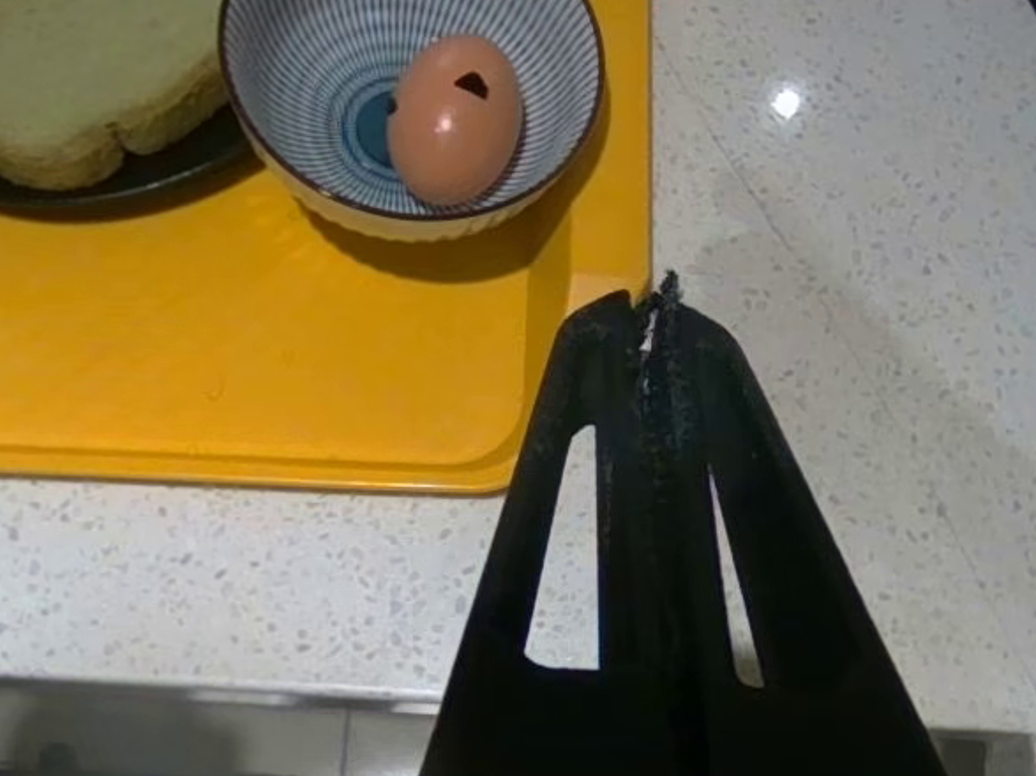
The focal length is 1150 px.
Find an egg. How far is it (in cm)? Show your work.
Pixel: (459, 110)
Edges: (454, 36), (454, 205)
Span in pixels = 205 - 36 = 169 px
Actual span ≈ 5.2 cm
Depth = focal length · actual span / span in pixels = 1150 · 5.2 / 169 = 35.4 cm
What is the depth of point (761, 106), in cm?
43.0
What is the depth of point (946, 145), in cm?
42.7
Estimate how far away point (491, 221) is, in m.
0.346
